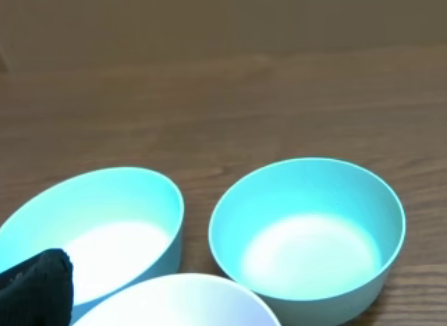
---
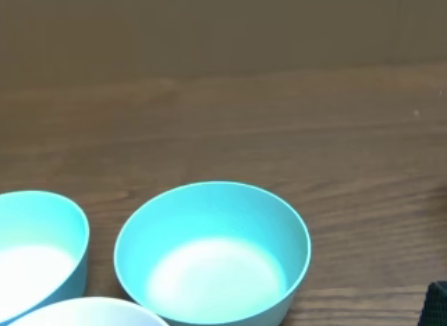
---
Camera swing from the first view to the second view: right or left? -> right
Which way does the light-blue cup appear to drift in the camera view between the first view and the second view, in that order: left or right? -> left
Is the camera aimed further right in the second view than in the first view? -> yes
